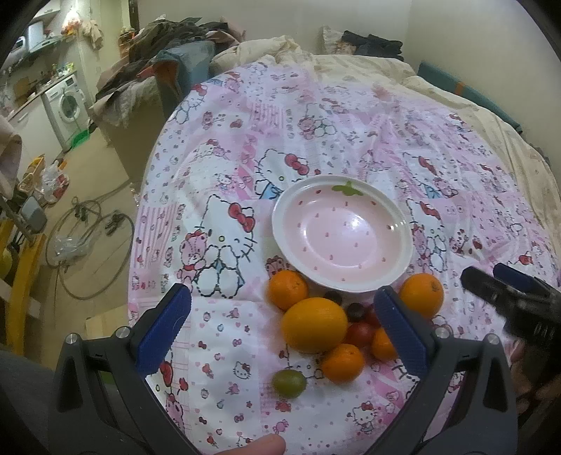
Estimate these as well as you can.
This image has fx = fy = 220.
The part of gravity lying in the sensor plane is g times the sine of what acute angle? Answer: 35°.
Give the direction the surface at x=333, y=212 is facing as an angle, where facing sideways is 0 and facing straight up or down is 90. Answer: 86°.
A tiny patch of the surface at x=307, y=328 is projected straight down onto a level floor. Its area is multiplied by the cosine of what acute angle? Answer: 24°.
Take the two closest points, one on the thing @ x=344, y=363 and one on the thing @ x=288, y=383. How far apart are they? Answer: 2 centimeters.
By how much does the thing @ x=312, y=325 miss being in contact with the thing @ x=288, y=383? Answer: 2 centimeters.
